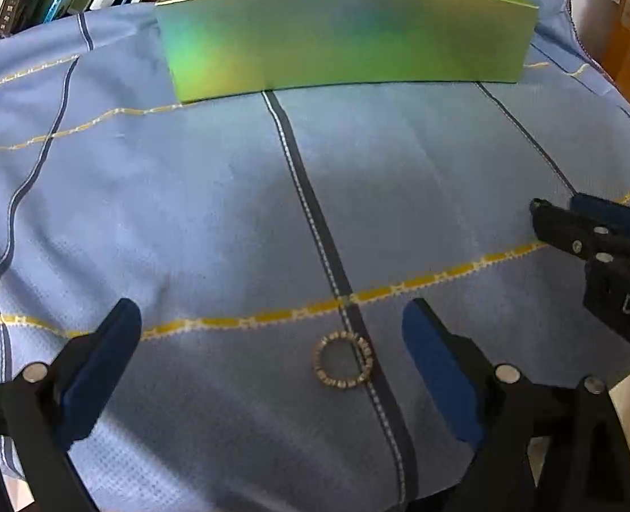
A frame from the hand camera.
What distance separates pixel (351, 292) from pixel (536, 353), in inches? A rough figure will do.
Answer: Best guess: 4 inches.
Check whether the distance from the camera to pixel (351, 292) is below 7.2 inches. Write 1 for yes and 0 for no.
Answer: 1
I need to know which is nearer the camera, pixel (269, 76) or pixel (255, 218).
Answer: The closer one is pixel (255, 218).
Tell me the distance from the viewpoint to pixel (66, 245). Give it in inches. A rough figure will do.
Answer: Pixel (66, 245) sits about 6 inches away.
